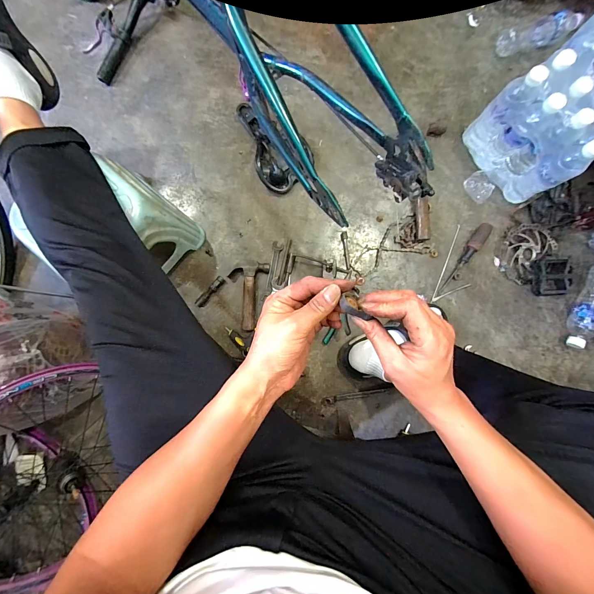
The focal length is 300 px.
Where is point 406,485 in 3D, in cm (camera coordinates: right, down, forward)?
(13.1, 22.7, 36.7)

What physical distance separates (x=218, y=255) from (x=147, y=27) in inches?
25.99

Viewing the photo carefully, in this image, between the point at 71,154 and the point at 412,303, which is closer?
the point at 412,303

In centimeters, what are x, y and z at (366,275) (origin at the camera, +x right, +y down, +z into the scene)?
(17.7, -5.6, 78.2)

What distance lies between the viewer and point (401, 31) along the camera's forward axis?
82.5 centimetres

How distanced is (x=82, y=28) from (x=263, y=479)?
1.195m

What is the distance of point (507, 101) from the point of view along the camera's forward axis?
0.655 m

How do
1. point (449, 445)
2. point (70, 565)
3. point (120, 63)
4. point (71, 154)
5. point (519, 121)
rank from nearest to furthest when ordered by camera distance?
1. point (70, 565)
2. point (449, 445)
3. point (71, 154)
4. point (519, 121)
5. point (120, 63)

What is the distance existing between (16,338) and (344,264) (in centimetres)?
69.0

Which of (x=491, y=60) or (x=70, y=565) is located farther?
(x=491, y=60)

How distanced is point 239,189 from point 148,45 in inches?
18.56

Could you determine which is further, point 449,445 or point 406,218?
point 406,218

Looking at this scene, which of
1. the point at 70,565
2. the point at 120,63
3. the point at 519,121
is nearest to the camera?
the point at 70,565

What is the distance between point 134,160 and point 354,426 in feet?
2.932

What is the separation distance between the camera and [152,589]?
0.270 m

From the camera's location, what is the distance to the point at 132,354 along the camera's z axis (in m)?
0.383

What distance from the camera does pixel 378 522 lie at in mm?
343

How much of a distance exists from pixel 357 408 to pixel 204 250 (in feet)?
1.838

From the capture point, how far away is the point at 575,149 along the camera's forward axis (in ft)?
2.023

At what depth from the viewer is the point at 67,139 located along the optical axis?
0.520 meters

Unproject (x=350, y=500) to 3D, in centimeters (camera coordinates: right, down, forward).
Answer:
(6.2, 23.8, 35.3)

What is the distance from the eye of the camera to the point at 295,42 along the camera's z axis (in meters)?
0.814

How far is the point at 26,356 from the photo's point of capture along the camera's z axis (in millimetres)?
508
